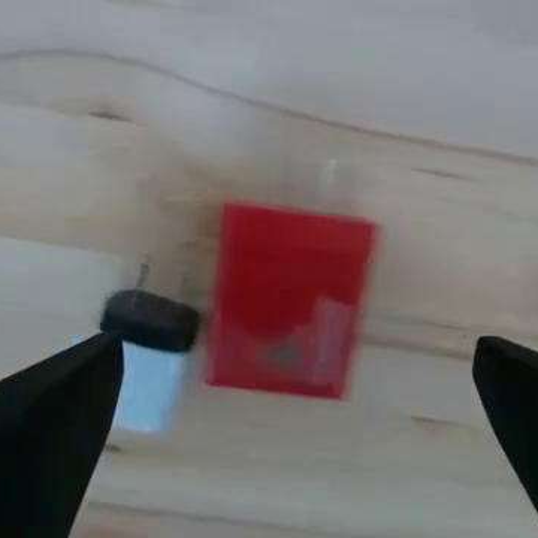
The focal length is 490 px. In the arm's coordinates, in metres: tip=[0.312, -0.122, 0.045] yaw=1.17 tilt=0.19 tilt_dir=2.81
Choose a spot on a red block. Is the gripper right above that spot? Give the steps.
Red block: pixel (289, 301)
Where the gripper would land: (293, 315)
Offset right in the image ≈ -0.002 m
Offset up in the image ≈ 0.004 m
Image right, in the arm's axes = (cos(yaw), sin(yaw)) = (cos(1.17), sin(1.17)) = (0.390, 0.921)
Image up, in the arm's axes = (-sin(yaw), cos(yaw)) = (-0.921, 0.390)
Move = offset right · image right + offset up · image up = -0.002 · (0.390, 0.921) + 0.004 · (-0.921, 0.390) = (-0.004, 0.000) m
Target = tip + move = (0.312, -0.122) + (-0.004, 0.000) = (0.308, -0.122) m
Length of the move = √((-0.004)² + 0.000²) = 0.004 m
Lined up (within 0.02 m)? 0.004 < 0.02, so yes
